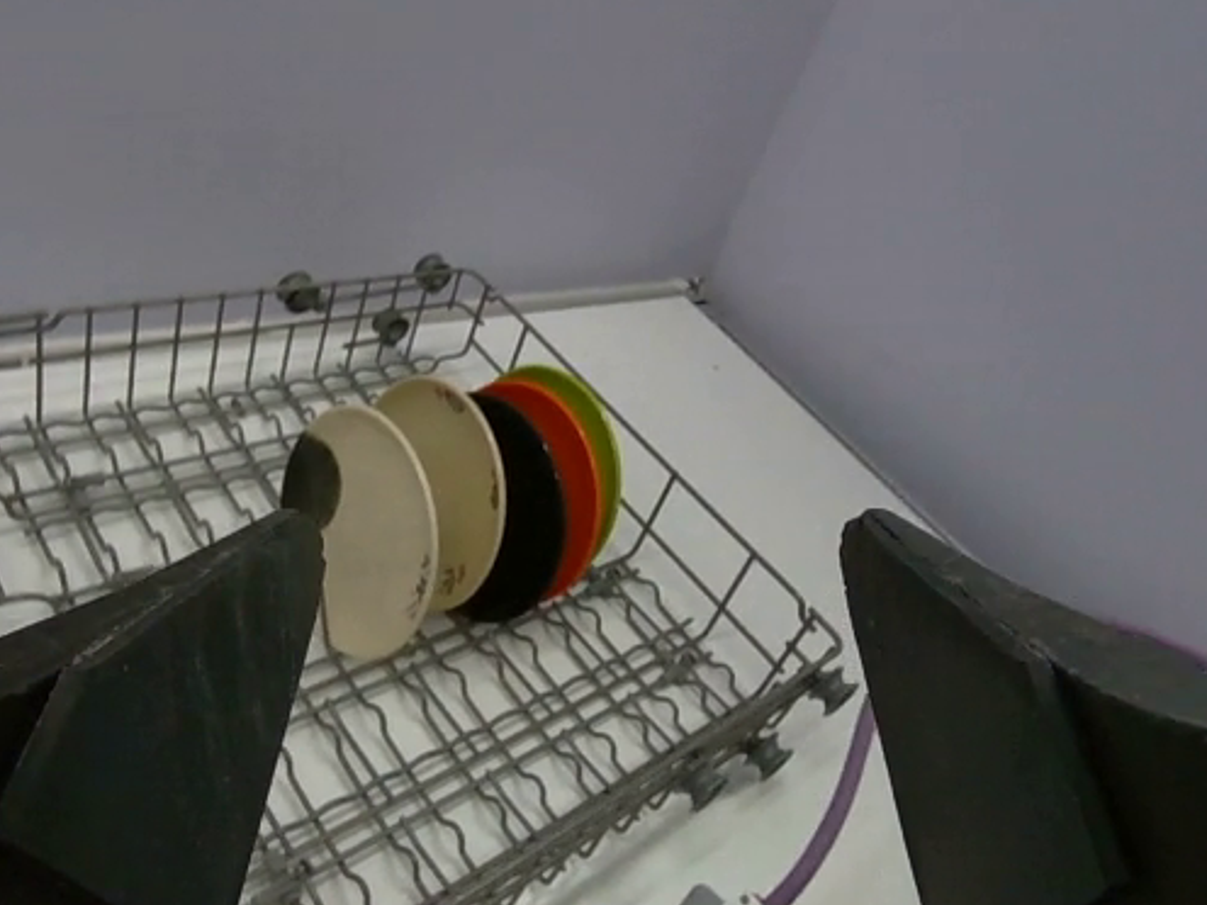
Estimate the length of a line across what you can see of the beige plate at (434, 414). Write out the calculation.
Actual size ~ 13.6 cm
Edge pixels: (423, 377), (481, 583)
Apparent size = sqrt((481 - 423)**2 + (583 - 377)**2) = 214 px
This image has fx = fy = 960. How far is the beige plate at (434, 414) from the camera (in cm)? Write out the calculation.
Distance from the camera = focal length * actual size / apparent size = 960 * 13.6 / 214 = 61.0 cm
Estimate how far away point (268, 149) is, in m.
0.704
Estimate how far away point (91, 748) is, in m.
0.085
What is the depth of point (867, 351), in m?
0.997
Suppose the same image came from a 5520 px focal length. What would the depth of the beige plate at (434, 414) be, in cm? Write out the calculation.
Distance from the camera = focal length * actual size / apparent size = 5520 * 13.6 / 214 = 350.8 cm
